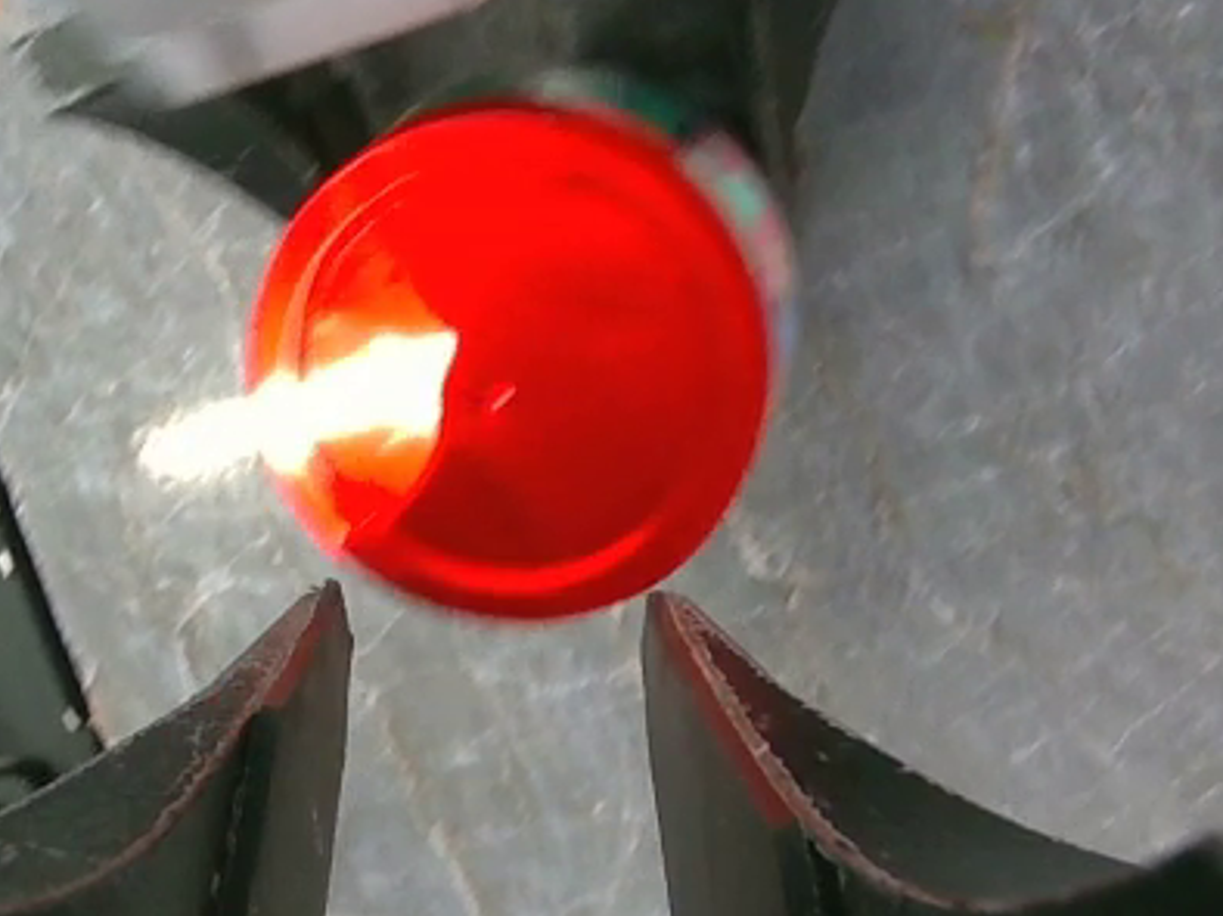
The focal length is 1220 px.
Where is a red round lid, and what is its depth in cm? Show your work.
Location: (507, 361)
Edges: (452, 114), (568, 613)
Size in pixels = √((568 − 452)² + (613 − 114)²) = 512 px
Physical size ≈ 6.1 cm
Depth = focal length × physical size / size in pixels = 1220 × 6.1 / 512 = 14.5 cm
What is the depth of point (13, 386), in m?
0.30
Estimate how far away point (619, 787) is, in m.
0.31
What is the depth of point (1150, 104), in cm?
24.4
